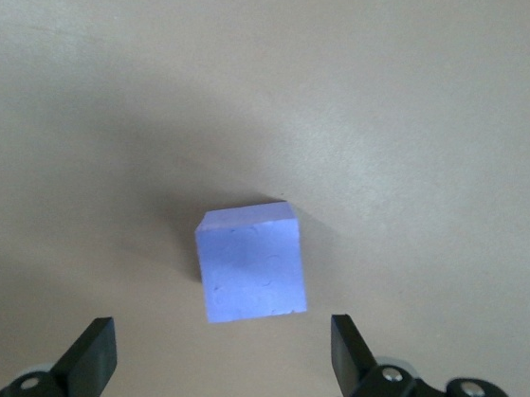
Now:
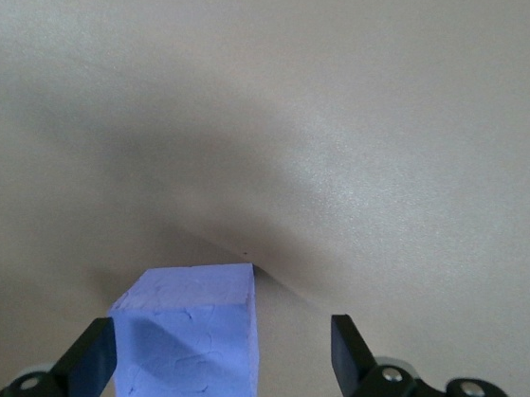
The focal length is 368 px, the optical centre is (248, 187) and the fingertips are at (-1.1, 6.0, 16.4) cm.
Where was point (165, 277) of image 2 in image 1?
[224, 214]
